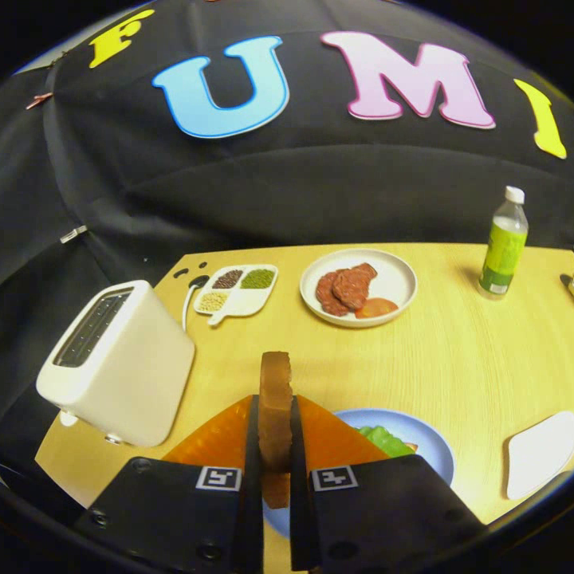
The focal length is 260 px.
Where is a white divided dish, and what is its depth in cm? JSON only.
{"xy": [260, 299], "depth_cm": 45.4}
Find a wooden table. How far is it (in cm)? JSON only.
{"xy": [479, 359], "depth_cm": 26.6}
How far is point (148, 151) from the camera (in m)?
0.522
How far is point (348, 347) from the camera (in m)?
0.346
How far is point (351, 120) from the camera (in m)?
0.393
